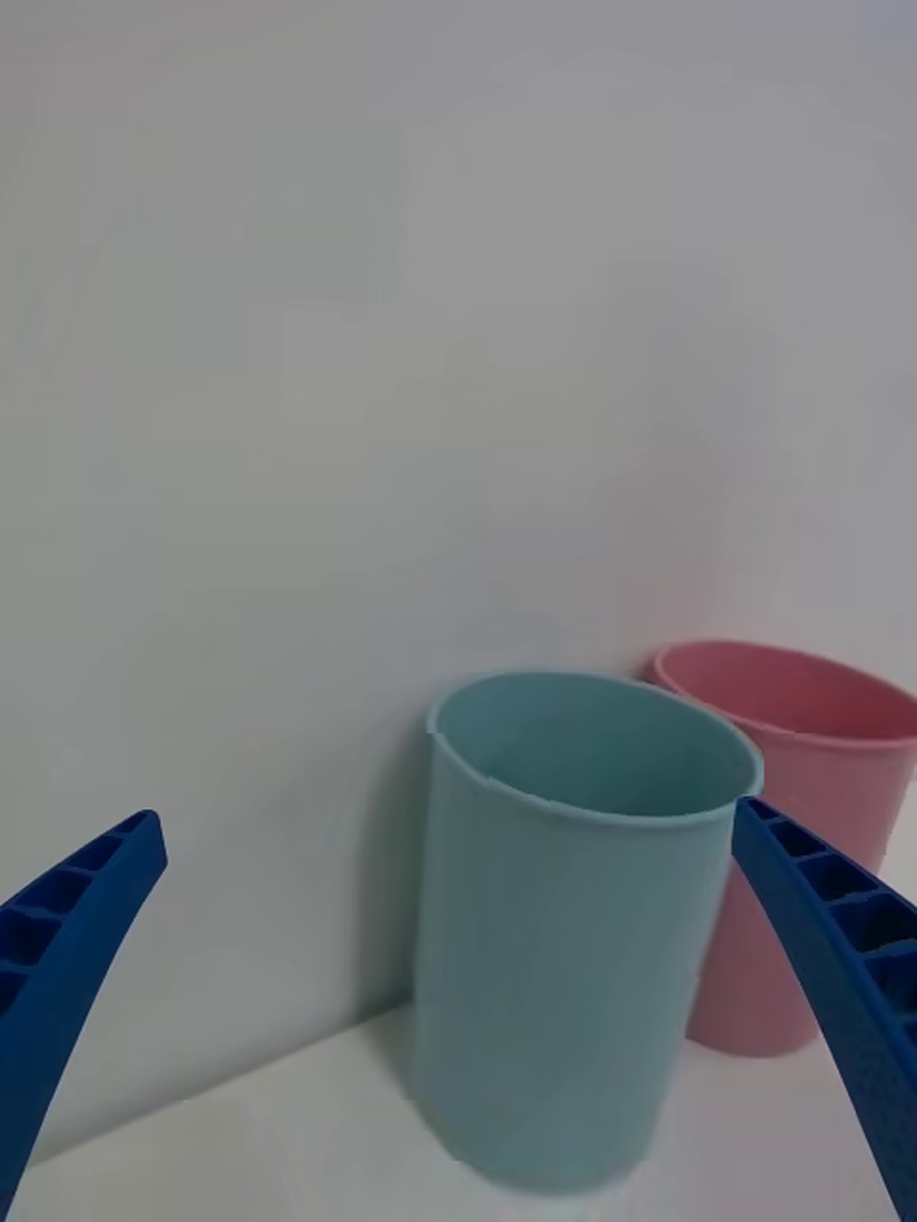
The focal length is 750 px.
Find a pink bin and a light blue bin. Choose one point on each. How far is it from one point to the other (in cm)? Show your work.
Pink bin: pixel (845, 757), depth ≈ 39.9 cm
Light blue bin: pixel (574, 875), depth ≈ 31.5 cm
Gap across the image ≈ 16.2 cm
Depth gap = 39.9 - 31.5 = 8.4 cm
Distance = √(gap across the image² + depth gap²) = √(16.2² + 8.4²) = 18.2 cm
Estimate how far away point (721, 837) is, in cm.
32.7
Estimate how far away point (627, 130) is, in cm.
39.8
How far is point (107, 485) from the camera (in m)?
0.309
